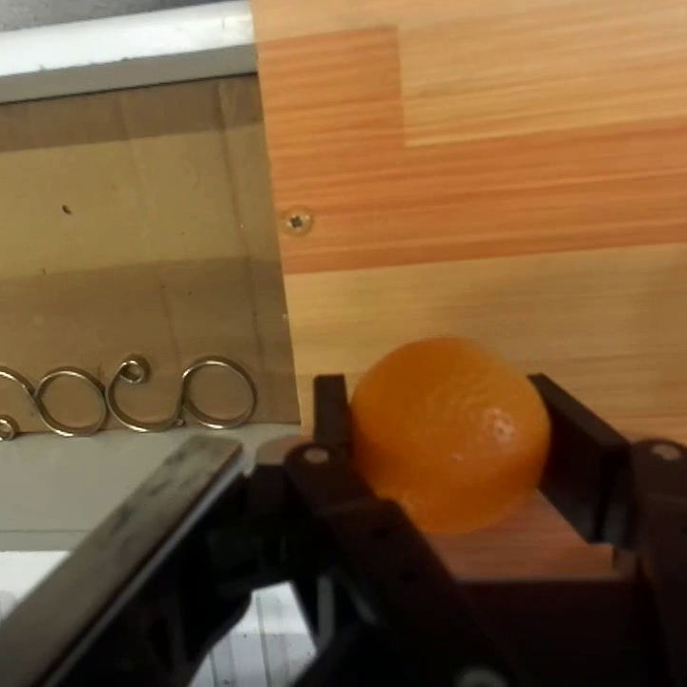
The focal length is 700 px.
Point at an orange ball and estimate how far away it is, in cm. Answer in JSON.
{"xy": [452, 427], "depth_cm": 14.3}
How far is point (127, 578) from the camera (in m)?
0.09
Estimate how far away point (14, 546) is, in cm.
23.6
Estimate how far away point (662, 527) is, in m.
0.10
